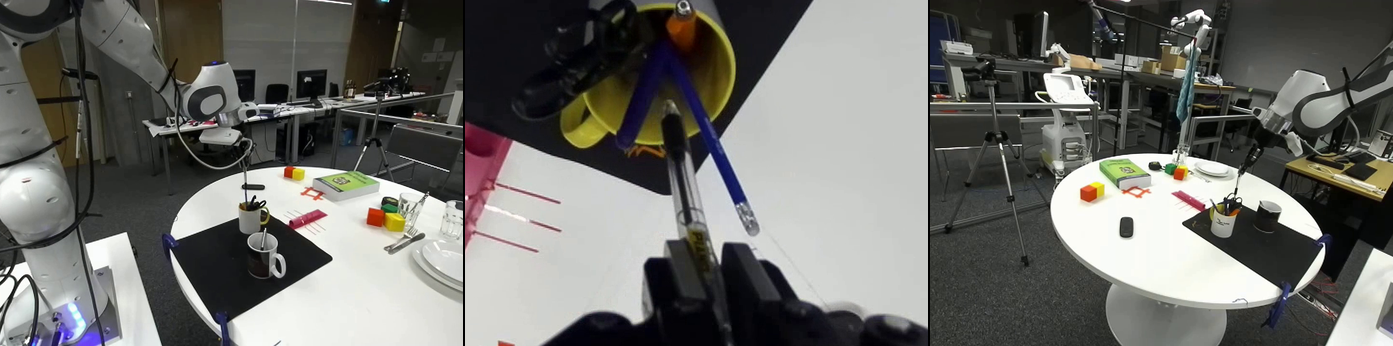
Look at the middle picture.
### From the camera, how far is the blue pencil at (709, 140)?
~32cm.

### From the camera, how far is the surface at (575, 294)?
~54cm.

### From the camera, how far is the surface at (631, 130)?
~31cm.

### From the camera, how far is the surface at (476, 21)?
~38cm.

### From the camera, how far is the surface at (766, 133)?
~45cm.

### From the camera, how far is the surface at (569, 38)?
~26cm.

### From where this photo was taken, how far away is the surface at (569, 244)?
~50cm.

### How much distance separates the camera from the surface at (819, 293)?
~55cm.

